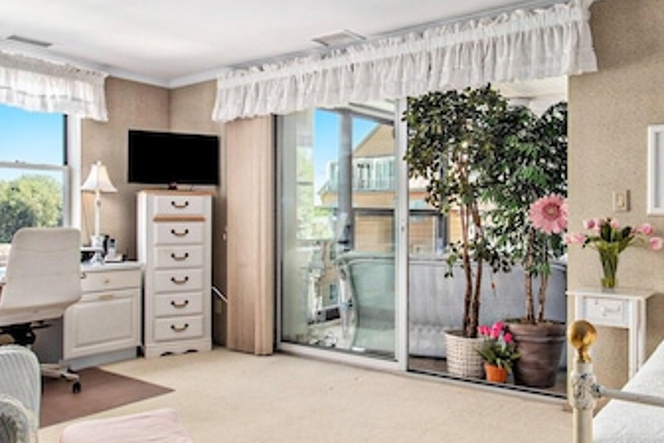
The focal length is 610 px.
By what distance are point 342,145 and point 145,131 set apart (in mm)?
1761

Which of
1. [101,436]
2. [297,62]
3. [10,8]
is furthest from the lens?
[297,62]

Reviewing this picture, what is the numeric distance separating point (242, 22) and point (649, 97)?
251 centimetres

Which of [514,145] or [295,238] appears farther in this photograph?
[295,238]

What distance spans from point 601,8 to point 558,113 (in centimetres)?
88

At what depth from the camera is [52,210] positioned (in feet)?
16.5

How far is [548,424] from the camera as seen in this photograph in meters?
3.17

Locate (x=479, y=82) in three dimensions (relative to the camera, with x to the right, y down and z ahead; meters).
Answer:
(0.91, -0.86, 3.66)

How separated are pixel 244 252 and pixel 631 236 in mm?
3036

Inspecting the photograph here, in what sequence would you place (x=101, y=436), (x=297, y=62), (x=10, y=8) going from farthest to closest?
(x=297, y=62) → (x=10, y=8) → (x=101, y=436)

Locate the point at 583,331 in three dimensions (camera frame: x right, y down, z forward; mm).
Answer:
(502, 217, 1179)

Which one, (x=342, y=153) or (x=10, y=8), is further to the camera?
(x=342, y=153)

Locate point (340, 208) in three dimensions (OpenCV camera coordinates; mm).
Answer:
(81, -104, 4811)

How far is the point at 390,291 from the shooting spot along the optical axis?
4500 mm

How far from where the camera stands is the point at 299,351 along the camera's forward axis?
495cm

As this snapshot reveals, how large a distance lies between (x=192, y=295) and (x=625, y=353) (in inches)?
130

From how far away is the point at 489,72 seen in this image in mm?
3622

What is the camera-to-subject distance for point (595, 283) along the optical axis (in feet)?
11.1

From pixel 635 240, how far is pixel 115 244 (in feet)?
13.1

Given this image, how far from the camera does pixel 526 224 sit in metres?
4.12

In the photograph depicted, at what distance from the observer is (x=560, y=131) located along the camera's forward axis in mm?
4020

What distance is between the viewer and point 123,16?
3.88 m
